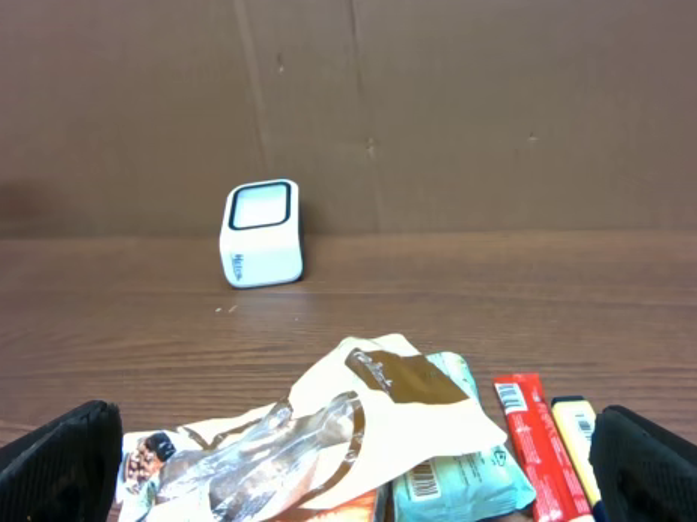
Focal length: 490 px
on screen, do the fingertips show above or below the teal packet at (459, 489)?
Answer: above
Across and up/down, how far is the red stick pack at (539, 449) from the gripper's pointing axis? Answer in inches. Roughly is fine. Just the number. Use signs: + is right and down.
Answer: [4, 6]
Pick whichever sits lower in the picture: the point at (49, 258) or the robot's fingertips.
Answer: the robot's fingertips
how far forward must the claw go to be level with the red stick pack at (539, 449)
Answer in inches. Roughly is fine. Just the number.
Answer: 6
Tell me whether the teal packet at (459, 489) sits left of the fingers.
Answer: no
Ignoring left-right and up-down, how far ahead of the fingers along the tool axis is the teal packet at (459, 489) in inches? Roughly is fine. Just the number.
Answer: 5
